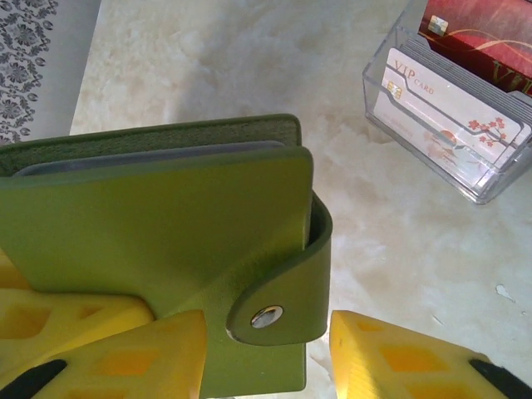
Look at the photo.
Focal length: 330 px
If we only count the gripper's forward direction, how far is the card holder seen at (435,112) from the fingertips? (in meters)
About 0.130 meters.
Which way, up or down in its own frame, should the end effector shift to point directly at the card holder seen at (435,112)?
Up.
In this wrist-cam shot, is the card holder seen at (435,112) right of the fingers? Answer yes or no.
Yes.
